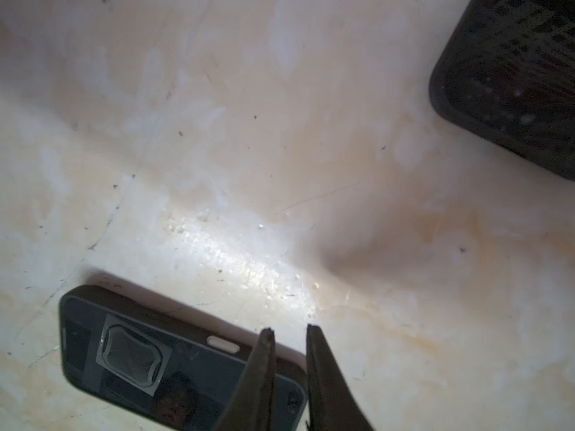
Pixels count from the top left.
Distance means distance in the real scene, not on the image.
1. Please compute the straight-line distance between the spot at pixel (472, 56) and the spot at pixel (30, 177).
214 millimetres
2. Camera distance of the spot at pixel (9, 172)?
137 millimetres
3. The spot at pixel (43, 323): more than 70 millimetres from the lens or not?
yes
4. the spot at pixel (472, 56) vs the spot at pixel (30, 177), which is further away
the spot at pixel (30, 177)
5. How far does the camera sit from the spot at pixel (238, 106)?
104 millimetres
